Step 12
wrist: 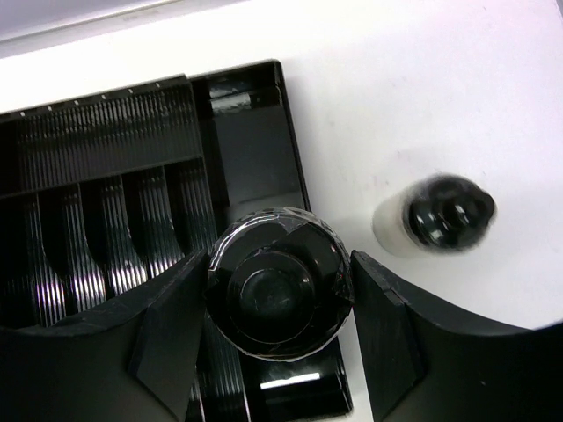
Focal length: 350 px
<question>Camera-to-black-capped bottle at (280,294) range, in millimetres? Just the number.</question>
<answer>115</answer>
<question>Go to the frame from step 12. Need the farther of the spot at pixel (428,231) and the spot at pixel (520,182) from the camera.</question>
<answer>spot at pixel (520,182)</answer>
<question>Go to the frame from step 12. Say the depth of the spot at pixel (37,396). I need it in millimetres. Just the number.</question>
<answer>52</answer>
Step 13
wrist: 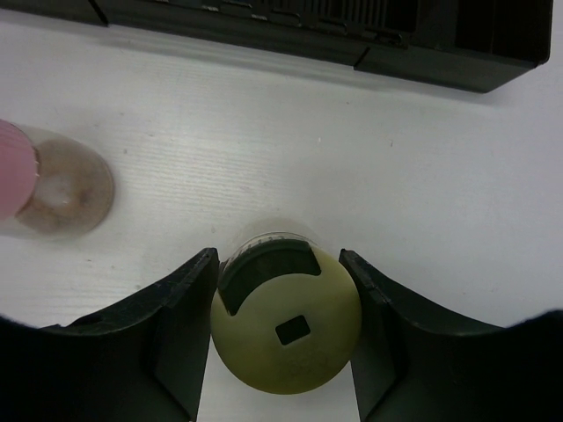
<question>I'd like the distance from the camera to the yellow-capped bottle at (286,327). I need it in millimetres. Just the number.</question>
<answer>100</answer>
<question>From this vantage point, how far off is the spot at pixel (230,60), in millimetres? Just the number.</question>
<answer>237</answer>
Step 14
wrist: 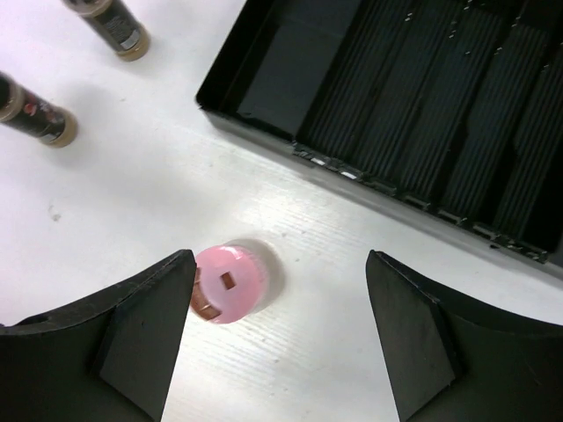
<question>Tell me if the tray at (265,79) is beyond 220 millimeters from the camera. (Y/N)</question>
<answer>Y</answer>
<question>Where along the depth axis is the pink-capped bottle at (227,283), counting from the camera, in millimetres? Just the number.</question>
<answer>207</answer>
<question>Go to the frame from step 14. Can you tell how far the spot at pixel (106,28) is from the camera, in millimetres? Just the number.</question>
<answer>295</answer>
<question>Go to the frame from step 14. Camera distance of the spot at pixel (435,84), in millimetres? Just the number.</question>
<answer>312</answer>
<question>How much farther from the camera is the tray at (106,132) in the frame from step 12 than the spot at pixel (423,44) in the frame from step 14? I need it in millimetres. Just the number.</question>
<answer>48</answer>
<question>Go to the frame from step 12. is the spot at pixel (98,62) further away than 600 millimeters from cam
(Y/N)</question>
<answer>N</answer>
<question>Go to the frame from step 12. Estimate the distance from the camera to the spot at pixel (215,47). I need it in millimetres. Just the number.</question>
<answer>386</answer>
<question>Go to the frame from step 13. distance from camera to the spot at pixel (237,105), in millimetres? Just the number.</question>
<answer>236</answer>
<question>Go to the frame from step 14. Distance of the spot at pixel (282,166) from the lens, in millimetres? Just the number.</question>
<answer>322</answer>
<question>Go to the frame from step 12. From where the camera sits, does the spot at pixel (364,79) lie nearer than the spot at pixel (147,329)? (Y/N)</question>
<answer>N</answer>
